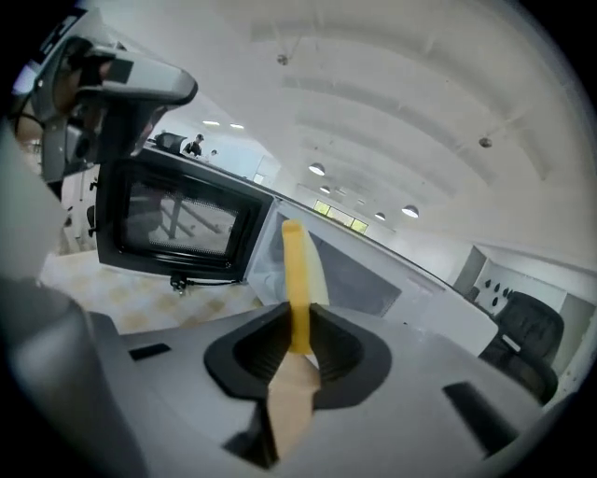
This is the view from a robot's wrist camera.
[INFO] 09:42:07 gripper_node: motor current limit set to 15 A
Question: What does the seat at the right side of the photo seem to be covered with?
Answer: It seems to be covered in black fabric or mesh.

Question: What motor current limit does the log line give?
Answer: The motor current limit is 15 A.

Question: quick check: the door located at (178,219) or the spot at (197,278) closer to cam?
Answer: The door located at (178,219).

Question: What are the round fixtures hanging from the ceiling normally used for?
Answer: Lighting the room

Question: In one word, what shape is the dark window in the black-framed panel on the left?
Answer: Rectangular

